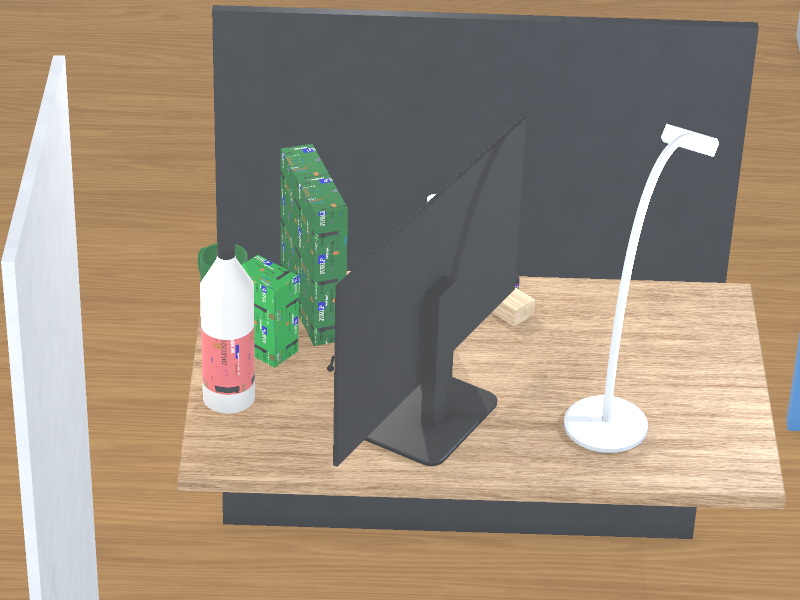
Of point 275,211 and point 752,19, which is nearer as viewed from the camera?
point 275,211

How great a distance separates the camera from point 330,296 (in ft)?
13.949

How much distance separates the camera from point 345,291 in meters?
3.713

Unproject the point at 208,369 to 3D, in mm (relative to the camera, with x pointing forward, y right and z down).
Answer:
(4110, -318, 115)

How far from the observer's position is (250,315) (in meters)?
4.058

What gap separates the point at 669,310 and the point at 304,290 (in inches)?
25.90

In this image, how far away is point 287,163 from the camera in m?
4.262

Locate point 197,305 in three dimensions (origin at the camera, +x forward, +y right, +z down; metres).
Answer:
(5.936, -0.486, 0.013)

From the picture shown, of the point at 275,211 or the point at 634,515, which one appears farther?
the point at 634,515

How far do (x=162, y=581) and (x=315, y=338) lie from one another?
1066 millimetres

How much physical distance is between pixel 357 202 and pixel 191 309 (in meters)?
1.210

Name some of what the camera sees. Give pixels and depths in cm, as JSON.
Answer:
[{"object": "bottle", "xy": [227, 334], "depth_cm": 405.1}, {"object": "monitor", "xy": [427, 313], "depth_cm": 399.0}]

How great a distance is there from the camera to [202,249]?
4365 millimetres

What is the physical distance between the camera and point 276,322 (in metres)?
4.199

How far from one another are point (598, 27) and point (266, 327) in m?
0.882

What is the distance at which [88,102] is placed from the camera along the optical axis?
6659 millimetres

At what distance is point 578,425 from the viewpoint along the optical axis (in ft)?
13.517

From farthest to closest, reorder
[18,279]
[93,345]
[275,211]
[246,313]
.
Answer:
1. [93,345]
2. [275,211]
3. [246,313]
4. [18,279]
